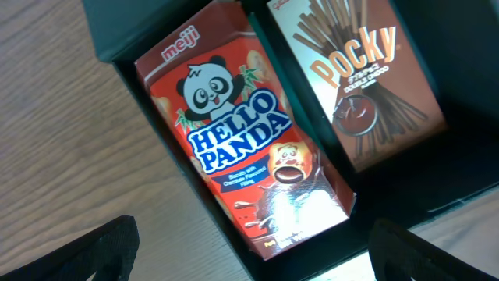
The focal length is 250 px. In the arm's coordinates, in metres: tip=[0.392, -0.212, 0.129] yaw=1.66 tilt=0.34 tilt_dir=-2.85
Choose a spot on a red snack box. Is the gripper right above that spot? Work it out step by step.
Red snack box: pixel (284, 196)
Spot straight below the gripper: (256, 188)
Error right in the image: about 0.017 m
Error up in the image: about -0.004 m
Image right, in the arm's axes = (cos(yaw), sin(yaw)) = (cos(1.66), sin(1.66)) = (-0.089, 0.996)
Image up, in the arm's axes = (-sin(yaw), cos(yaw)) = (-0.996, -0.089)
Move = error right * image right + error up * image up = 0.017 * (-0.089, 0.996) + (-0.004) * (-0.996, -0.089) = (0.002, 0.017) m
Goal = tip + move = (0.392, -0.212) + (0.002, 0.017) = (0.394, -0.195) m
Distance to move = sqrt(0.002^2 + 0.017^2) = 0.017 m
Lined up (within 0.02 m)? 0.017 < 0.02, so yes
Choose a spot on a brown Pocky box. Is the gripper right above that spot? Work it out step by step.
Brown Pocky box: pixel (345, 36)
Spot straight below the gripper: (256, 188)
Error right in the image: about 0.062 m
Error up in the image: about 0.098 m
Image right, in the arm's axes = (cos(yaw), sin(yaw)) = (cos(1.66), sin(1.66)) = (-0.089, 0.996)
Image up, in the arm's axes = (-sin(yaw), cos(yaw)) = (-0.996, -0.089)
Move = error right * image right + error up * image up = 0.062 * (-0.089, 0.996) + 0.098 * (-0.996, -0.089) = (-0.103, 0.053) m
Goal = tip + move = (0.392, -0.212) + (-0.103, 0.053) = (0.289, -0.159) m
Distance to move = sqrt((-0.103)^2 + 0.053^2) = 0.116 m
Lined up (within 0.02 m)? 0.116 >= 0.02, so no
